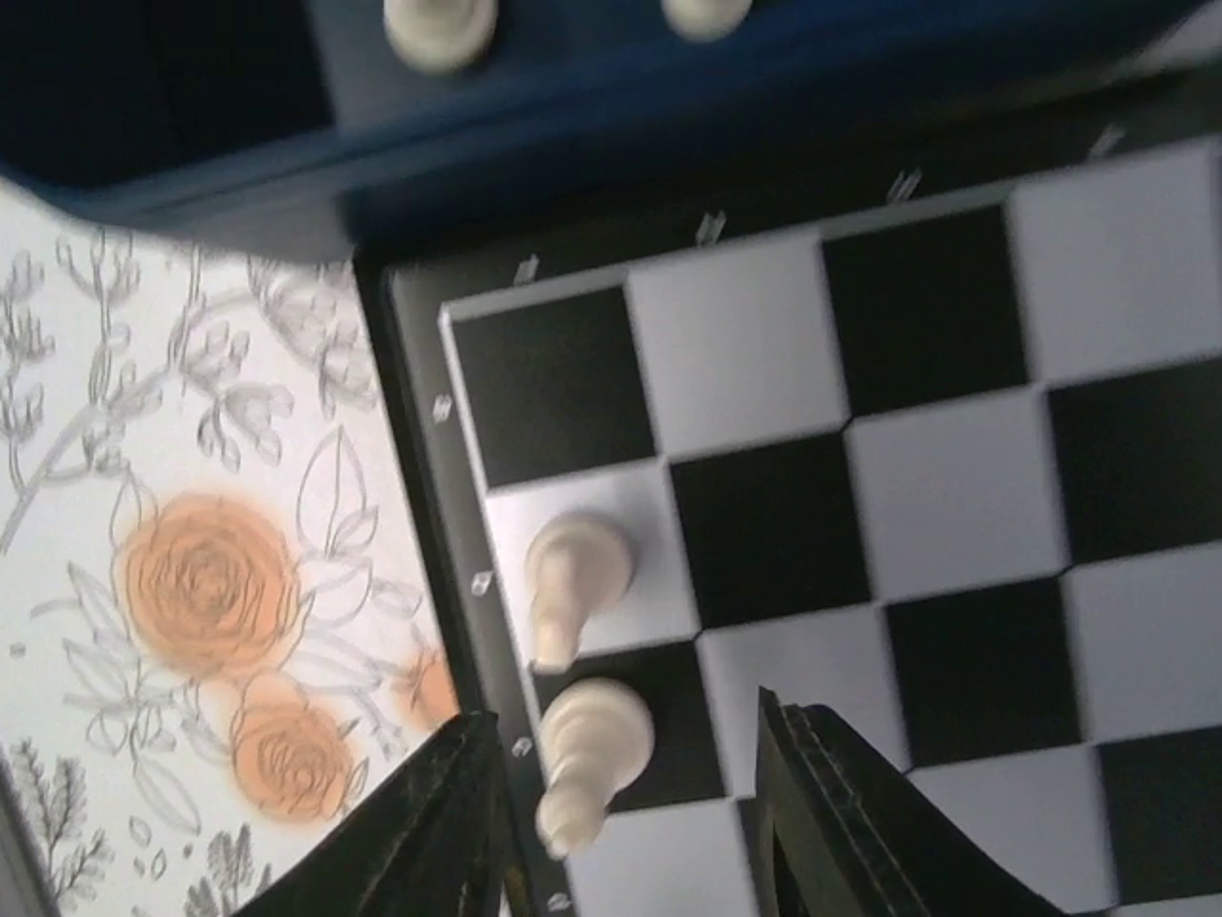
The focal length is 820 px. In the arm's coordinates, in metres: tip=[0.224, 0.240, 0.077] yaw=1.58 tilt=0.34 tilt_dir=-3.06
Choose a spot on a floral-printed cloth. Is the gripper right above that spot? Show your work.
Floral-printed cloth: pixel (117, 381)
Where the gripper would land: (658, 629)
Offset right in the image: about -0.110 m
Offset up in the image: about 0.046 m
Image right, in the arm's axes = (cos(yaw), sin(yaw)) = (cos(1.58), sin(1.58)) = (-0.009, 1.000)
Image up, in the arm's axes = (-sin(yaw), cos(yaw)) = (-1.000, -0.009)
Move = offset right * image right + offset up * image up = -0.110 * (-0.009, 1.000) + 0.046 * (-1.000, -0.009) = (-0.045, -0.110) m
New position = tip + move = (0.224, 0.240) + (-0.045, -0.110) = (0.179, 0.130) m
Length of the move = sqrt((-0.045)^2 + (-0.110)^2) = 0.119 m
Lined up (within 0.02 m)? 0.119 >= 0.02, so no
